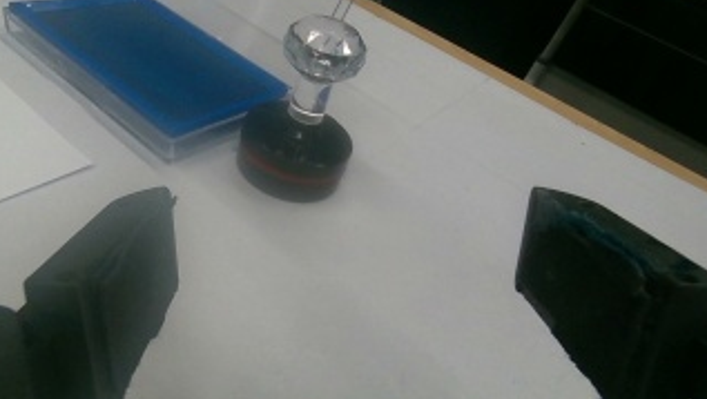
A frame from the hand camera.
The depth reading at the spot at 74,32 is 24.3 cm.
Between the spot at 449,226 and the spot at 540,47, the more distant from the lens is the spot at 540,47.
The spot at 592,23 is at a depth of 153.8 cm.
